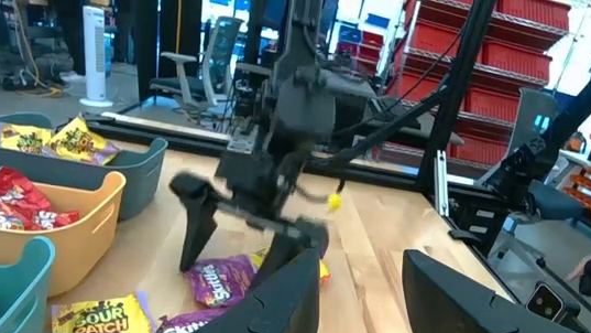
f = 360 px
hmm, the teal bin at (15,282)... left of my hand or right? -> left
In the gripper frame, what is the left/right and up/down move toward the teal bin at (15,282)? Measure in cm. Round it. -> 26 left, 9 down
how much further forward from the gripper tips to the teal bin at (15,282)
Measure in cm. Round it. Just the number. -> 14
